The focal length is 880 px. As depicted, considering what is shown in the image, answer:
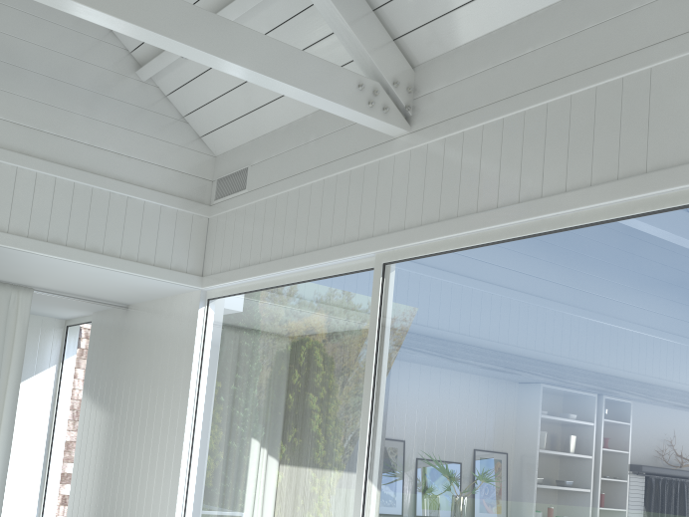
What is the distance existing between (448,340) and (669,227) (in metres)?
1.28

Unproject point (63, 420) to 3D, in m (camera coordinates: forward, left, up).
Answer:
(8.98, 2.95, -1.70)

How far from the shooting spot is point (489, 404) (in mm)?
4191

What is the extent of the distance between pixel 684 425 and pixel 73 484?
6.16m

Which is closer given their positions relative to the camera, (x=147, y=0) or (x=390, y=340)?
(x=147, y=0)

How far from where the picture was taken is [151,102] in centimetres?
666

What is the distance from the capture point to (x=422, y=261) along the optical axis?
15.7ft

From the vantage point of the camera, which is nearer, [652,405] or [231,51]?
[652,405]

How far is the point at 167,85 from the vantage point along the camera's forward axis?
662 centimetres

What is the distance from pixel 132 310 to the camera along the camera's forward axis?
7.66 m

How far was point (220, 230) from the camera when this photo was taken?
664cm

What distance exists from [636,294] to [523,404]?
728mm

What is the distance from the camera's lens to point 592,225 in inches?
156

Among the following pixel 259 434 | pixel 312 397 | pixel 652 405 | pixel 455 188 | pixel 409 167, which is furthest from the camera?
pixel 259 434

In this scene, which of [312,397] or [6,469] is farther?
[6,469]

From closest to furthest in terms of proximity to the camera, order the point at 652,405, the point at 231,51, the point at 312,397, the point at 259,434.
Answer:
1. the point at 652,405
2. the point at 231,51
3. the point at 312,397
4. the point at 259,434

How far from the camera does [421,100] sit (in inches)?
199

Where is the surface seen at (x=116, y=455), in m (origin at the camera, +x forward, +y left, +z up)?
(7.33, 1.95, -1.69)

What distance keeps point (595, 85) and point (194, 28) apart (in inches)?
73.8

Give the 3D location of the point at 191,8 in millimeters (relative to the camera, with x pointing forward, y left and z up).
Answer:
(4276, 730, 1182)

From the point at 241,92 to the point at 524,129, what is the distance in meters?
2.47

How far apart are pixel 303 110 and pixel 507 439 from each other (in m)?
2.84

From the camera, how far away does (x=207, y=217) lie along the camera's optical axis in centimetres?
682
